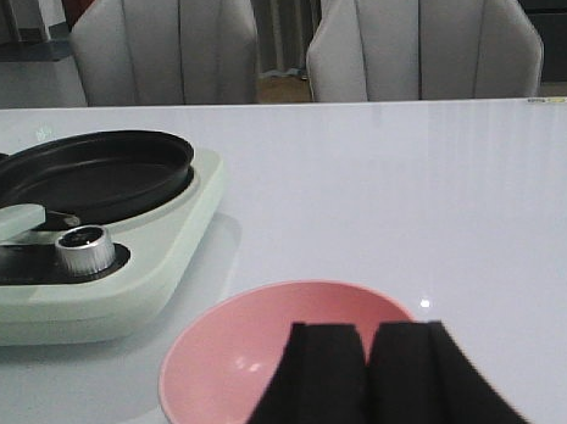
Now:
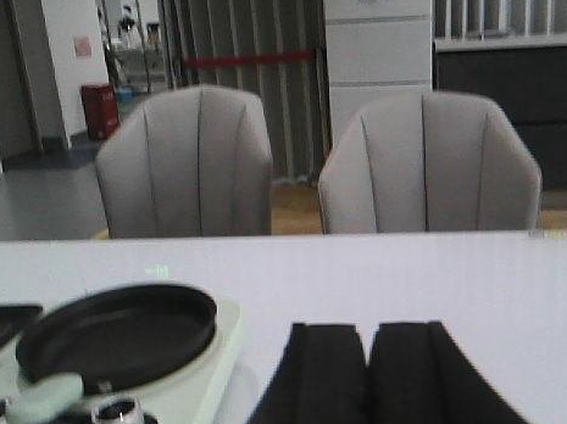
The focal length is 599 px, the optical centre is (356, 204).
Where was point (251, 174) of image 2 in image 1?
[236, 50]
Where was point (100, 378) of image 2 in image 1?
[66, 213]
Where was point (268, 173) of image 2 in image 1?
[254, 51]
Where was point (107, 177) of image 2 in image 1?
[83, 54]
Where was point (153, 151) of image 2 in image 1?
[130, 26]
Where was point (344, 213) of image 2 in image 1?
[334, 89]
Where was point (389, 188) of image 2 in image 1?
[381, 63]
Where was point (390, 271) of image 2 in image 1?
[381, 133]
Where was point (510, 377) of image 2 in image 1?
[503, 224]
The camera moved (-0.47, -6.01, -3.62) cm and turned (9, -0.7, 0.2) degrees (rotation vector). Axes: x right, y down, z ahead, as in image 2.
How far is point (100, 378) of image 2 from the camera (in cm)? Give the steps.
Same point in image 1: (66, 213)
Lens distortion: small
Corrected for the turn = (66, 213) rotated by (-9, 0.7, -0.2) degrees = (71, 309)
Parallax in y = 309 - 378 = -69 px
Pixels from centre = 309 - 204 = 105 px
Depth = (focal length * move down - pixels from centre * move ahead) / parallax = (599 * (-6.01) - 105 * (-3.62)) / (-69) = (-3599.99 - (-380.1)) / (-69) = -3219.89 / (-69) = 46.7 cm
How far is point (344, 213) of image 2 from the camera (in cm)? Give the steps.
Same point in image 1: (334, 89)
Lens distortion: small
Corrected for the turn = (334, 89) rotated by (-9, 0.7, -0.2) degrees = (341, 185)
Parallax in y = 185 - 213 = -28 px
Pixels from centre = 185 - 204 = -19 px
Depth = (focal length * move down - pixels from centre * move ahead) / parallax = (599 * (-6.01) - (-19) * (-3.62)) / (-28) = (-3599.99 - 68.78) / (-28) = -3668.77 / (-28) = 131.0 cm
